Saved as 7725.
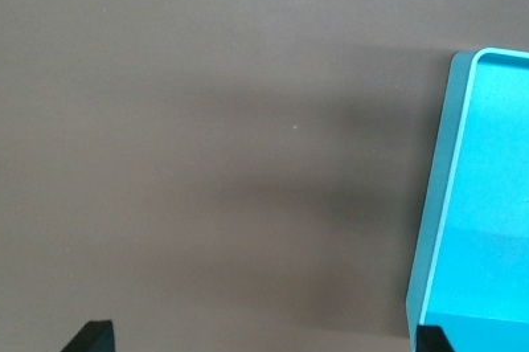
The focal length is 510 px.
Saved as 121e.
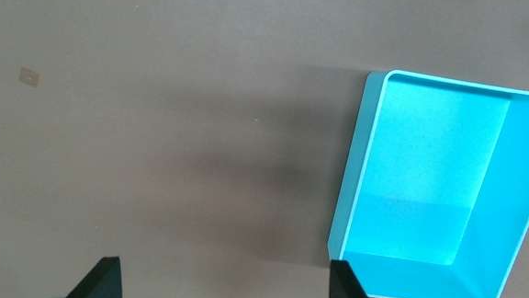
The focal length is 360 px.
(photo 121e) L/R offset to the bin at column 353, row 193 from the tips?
0.154 m right to line up with the bin at column 353, row 193.
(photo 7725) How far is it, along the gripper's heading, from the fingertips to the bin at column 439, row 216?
0.304 m ahead.
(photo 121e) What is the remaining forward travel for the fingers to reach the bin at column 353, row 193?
About 0.322 m along the axis.
